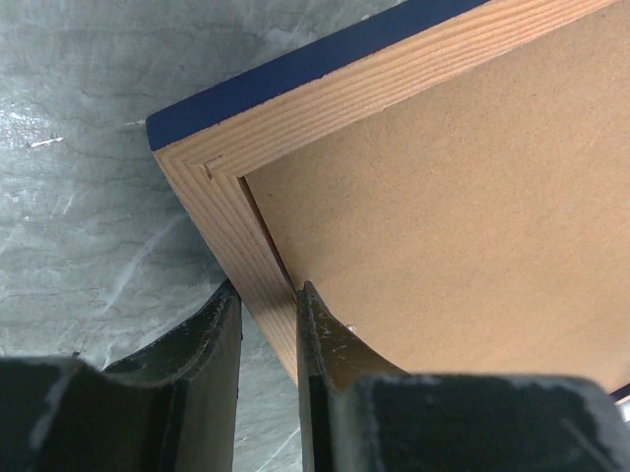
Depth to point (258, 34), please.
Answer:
4.1 inches
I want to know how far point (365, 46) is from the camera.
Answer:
4.0 inches
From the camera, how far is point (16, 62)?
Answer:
3.4 inches
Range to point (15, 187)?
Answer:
4.0 inches
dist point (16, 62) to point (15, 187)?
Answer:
1.2 inches
